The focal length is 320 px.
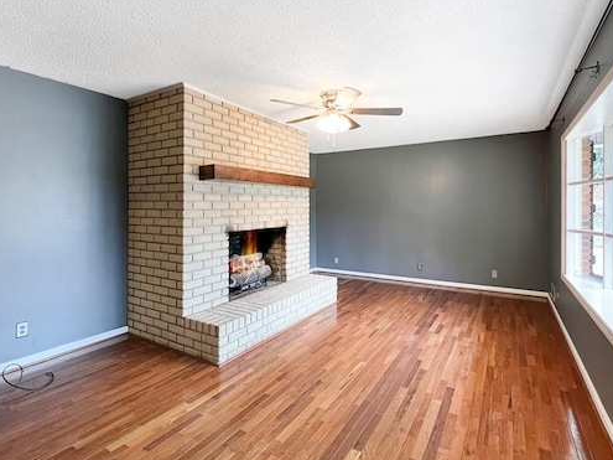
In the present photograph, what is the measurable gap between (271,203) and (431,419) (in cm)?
279

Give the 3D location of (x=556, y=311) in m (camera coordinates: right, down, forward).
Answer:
(3.06, 0.98, 3.92)

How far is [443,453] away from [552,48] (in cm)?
273

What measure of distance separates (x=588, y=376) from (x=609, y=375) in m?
0.55

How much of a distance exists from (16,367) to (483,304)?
17.0 feet

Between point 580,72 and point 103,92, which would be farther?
point 103,92

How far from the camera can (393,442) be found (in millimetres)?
1893

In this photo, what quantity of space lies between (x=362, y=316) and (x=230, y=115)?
2.82m

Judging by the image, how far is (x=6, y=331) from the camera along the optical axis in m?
2.69

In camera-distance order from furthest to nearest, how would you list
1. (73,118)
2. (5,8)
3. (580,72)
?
(73,118), (580,72), (5,8)

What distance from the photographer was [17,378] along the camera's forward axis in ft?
8.54

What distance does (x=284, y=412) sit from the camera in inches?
85.1

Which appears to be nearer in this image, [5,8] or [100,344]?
[5,8]

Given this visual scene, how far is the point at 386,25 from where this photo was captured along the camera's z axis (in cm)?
189

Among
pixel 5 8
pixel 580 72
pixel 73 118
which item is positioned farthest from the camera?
pixel 73 118

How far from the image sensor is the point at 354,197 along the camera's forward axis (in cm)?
627

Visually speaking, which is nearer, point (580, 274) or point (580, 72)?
point (580, 72)

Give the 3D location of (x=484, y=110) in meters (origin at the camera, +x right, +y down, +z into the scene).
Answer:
(2.10, -1.41, 3.64)

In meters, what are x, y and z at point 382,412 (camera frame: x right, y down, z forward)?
(0.50, 1.19, 2.17)

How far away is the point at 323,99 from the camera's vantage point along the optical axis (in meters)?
2.98

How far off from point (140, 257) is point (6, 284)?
1.02 meters

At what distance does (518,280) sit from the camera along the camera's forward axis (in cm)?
489

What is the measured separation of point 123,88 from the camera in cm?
302
